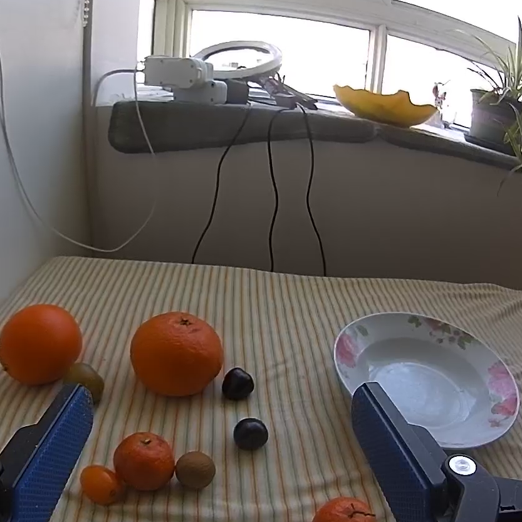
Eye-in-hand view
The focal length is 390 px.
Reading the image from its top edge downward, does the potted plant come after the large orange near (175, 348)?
no

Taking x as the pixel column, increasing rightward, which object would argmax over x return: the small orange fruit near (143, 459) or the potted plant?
the potted plant

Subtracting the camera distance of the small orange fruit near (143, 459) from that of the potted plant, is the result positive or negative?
positive

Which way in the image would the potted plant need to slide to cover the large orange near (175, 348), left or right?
left

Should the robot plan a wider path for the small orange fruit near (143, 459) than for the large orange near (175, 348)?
no

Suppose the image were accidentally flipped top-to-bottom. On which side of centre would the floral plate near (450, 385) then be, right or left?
right

